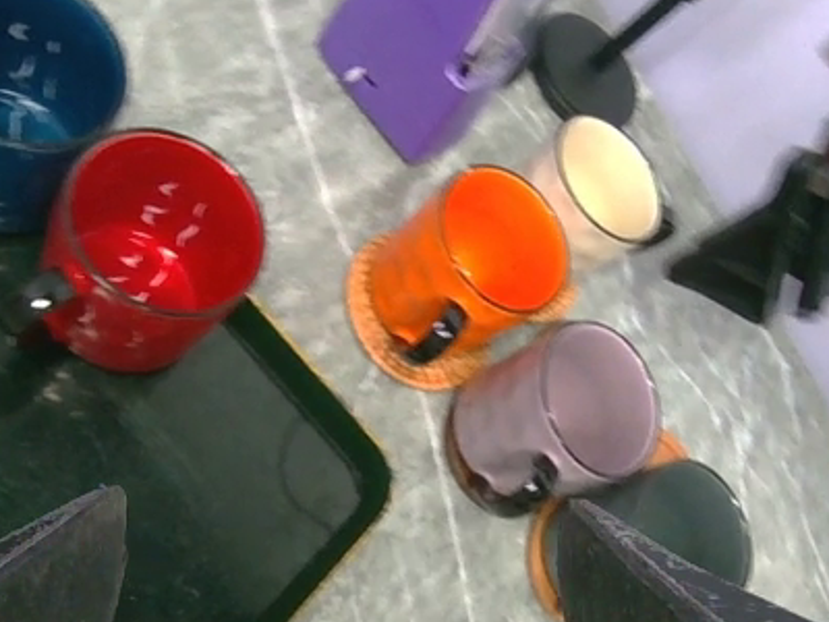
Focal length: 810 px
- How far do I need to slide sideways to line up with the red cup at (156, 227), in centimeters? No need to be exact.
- 10 centimeters left
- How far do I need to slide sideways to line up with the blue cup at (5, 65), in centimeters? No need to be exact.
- 17 centimeters left
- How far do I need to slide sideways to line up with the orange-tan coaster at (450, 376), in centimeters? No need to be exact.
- 5 centimeters right
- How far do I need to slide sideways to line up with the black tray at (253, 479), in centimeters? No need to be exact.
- 6 centimeters left
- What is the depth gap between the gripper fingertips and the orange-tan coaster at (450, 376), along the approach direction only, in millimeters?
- 262 millimeters
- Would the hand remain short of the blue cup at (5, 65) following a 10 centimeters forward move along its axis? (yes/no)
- Yes
